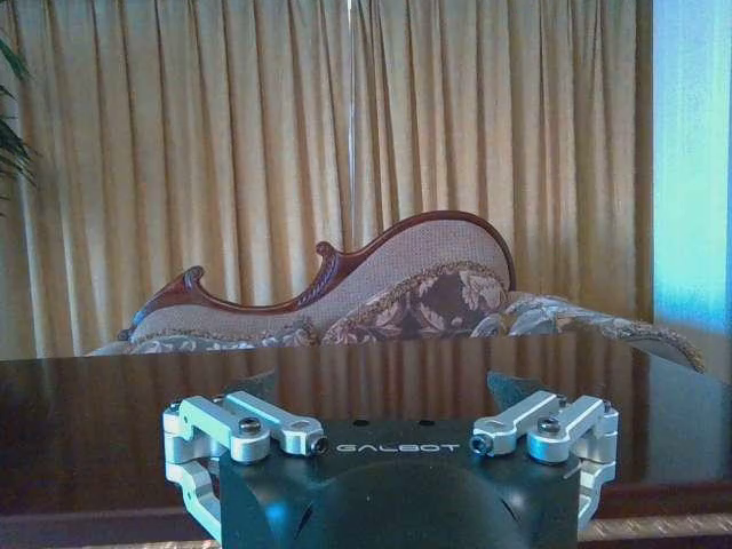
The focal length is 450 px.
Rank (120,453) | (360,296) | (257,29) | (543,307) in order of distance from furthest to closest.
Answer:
1. (257,29)
2. (360,296)
3. (543,307)
4. (120,453)

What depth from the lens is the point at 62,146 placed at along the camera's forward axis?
7.754 feet

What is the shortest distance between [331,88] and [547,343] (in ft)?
6.705

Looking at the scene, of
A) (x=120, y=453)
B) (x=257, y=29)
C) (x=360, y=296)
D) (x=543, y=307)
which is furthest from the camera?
(x=257, y=29)

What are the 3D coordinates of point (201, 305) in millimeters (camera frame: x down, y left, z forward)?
(120, 674, 1902)

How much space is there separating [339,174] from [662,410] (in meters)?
2.105

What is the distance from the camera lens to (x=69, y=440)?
0.427 metres

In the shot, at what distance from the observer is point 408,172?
2.451 metres

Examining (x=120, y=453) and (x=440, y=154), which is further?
(x=440, y=154)

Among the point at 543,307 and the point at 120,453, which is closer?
the point at 120,453

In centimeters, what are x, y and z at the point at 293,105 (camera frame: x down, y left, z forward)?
(-91.6, 35.6, 237.5)

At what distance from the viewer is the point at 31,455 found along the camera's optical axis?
1.318 ft

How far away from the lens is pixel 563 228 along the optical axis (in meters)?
2.486

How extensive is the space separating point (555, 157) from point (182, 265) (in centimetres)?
213.9

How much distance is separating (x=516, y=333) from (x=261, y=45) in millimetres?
2020

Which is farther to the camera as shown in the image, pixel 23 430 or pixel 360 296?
pixel 360 296

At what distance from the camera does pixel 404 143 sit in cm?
243.2

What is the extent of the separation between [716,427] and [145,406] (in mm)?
574

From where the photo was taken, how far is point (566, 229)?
97.57 inches

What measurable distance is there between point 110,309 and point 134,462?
2396mm

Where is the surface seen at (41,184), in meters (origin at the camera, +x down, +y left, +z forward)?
(-0.500, 1.708, 2.380)

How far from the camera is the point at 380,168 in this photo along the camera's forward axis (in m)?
2.418

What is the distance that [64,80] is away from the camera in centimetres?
233.5
